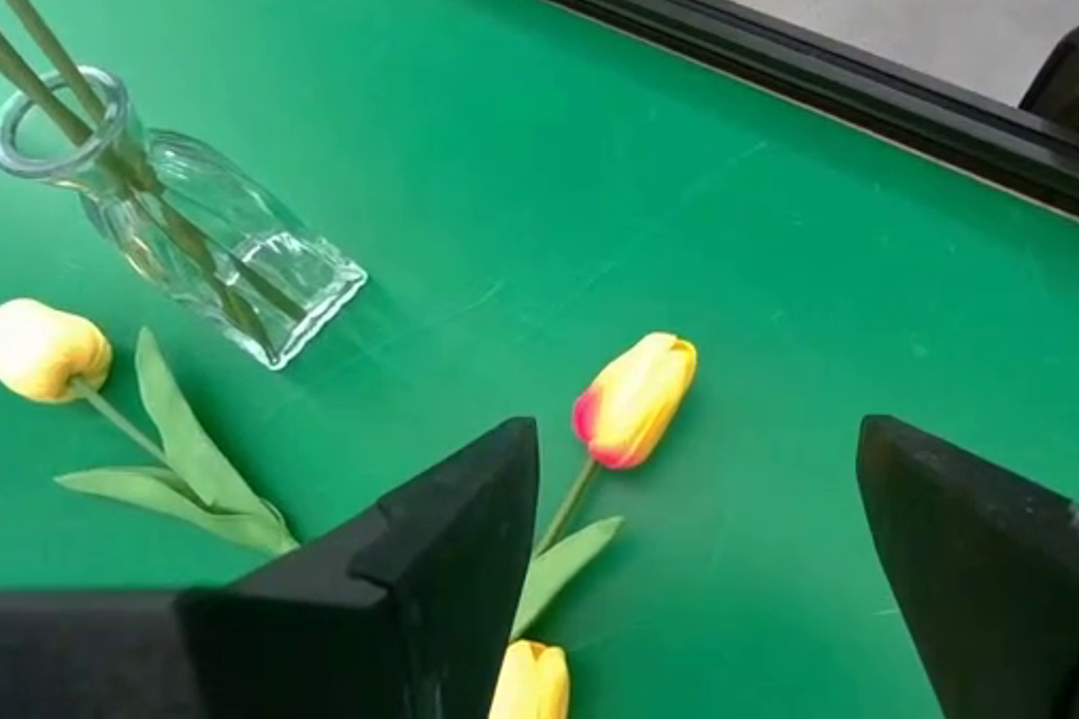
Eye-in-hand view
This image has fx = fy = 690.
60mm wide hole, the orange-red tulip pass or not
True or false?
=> true
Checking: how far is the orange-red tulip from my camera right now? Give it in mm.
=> roughly 227mm
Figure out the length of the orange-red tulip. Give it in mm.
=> roughly 50mm
